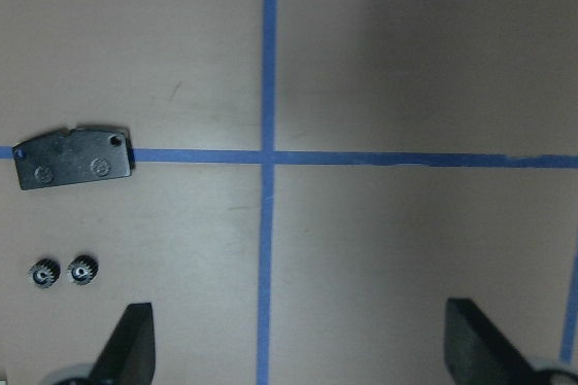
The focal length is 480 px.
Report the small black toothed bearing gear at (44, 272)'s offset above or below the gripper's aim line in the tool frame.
0.073 metres down

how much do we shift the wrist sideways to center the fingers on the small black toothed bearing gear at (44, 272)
0.185 metres left

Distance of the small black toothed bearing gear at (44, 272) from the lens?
0.381 metres

